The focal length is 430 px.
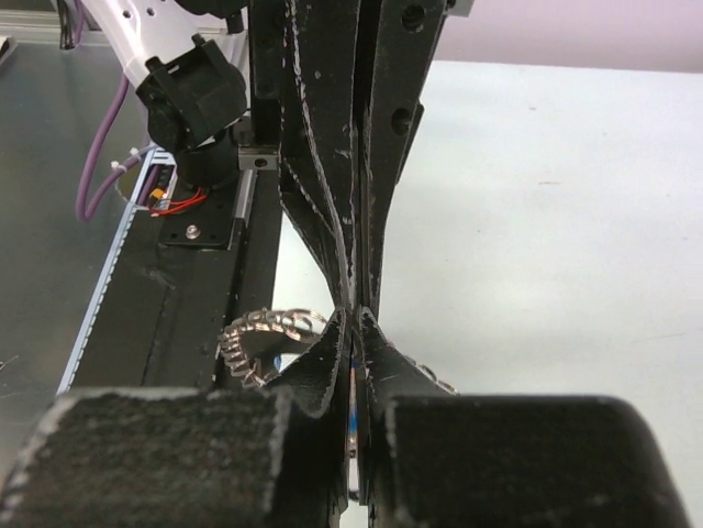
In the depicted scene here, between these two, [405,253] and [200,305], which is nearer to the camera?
[200,305]

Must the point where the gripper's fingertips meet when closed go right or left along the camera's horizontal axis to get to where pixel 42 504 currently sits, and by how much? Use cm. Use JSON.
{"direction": "left", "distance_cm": 2.1}

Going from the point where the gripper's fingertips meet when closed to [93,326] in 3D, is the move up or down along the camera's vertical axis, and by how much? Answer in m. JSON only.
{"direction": "down", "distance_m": 0.038}

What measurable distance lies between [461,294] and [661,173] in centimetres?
33.0

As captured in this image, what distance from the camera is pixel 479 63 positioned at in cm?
64.0

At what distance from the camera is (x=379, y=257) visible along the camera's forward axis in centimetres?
16.7

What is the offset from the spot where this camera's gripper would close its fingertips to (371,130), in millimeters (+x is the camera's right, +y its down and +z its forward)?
(7, -66, 7)

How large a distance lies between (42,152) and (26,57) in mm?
209

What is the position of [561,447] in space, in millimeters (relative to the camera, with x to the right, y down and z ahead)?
(15, 13, 32)

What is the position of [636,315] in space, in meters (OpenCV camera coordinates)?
(0.280, 0.049, 0.424)

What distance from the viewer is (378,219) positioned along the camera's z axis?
0.542 feet

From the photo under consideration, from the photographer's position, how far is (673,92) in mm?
620

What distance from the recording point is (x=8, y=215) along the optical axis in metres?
0.455

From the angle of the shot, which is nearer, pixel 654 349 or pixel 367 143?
pixel 367 143

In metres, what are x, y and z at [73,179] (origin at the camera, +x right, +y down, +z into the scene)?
(-0.323, -0.098, 0.485)

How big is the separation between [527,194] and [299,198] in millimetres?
381

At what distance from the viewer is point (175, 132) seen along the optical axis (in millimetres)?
381

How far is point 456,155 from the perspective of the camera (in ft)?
1.747

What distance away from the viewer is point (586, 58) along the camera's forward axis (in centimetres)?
68.1

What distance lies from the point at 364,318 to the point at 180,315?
319 millimetres

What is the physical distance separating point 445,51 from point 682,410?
57.1 centimetres

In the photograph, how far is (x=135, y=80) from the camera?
1.189ft

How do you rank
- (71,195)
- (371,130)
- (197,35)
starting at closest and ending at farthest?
(371,130) < (197,35) < (71,195)

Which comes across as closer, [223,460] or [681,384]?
[223,460]

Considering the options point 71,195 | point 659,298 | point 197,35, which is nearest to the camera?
point 197,35

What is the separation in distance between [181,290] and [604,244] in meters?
0.448

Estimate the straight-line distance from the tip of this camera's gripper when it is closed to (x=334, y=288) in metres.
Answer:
0.032
